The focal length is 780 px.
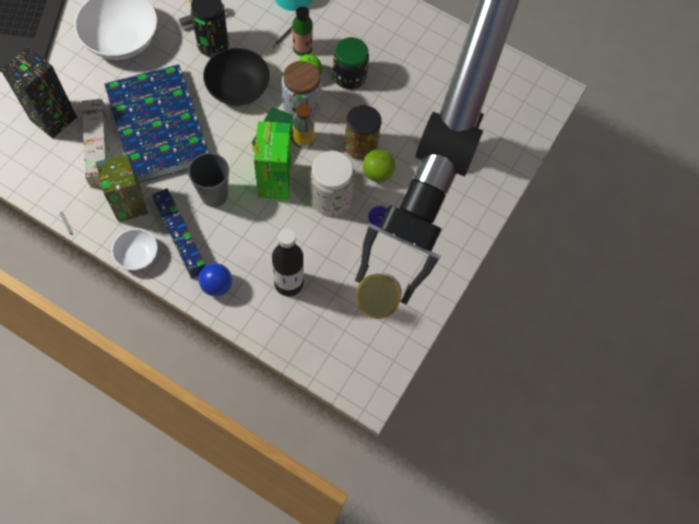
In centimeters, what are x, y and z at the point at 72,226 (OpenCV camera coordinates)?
(-57.2, -7.3, 161.1)

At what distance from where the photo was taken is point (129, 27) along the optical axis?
5.919 ft

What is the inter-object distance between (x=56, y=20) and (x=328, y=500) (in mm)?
1246

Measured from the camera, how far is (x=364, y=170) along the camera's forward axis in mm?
1659

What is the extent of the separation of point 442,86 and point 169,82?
0.616m

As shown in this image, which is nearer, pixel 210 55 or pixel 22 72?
pixel 22 72

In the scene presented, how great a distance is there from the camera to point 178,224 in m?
1.579

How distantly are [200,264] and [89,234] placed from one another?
10.06 inches

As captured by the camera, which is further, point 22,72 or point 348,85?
point 348,85

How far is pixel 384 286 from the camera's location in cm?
113.0

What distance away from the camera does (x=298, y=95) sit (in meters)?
1.650

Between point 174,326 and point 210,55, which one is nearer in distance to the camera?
point 210,55

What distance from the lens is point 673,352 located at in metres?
2.495

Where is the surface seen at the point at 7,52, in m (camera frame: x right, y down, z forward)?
(-0.768, -0.469, 1.751)

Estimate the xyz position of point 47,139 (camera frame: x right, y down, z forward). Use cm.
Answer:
(-65.3, -26.5, 168.6)

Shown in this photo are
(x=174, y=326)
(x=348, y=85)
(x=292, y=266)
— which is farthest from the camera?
(x=174, y=326)

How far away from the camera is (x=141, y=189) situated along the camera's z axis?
1.643 meters

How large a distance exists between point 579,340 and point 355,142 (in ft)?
4.013

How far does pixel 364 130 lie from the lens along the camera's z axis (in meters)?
1.609

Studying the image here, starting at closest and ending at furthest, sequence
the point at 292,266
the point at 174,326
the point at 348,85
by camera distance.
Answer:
1. the point at 292,266
2. the point at 348,85
3. the point at 174,326

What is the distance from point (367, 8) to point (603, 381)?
4.480 feet

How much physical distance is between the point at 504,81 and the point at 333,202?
21.20 inches

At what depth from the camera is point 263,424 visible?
2.338 metres
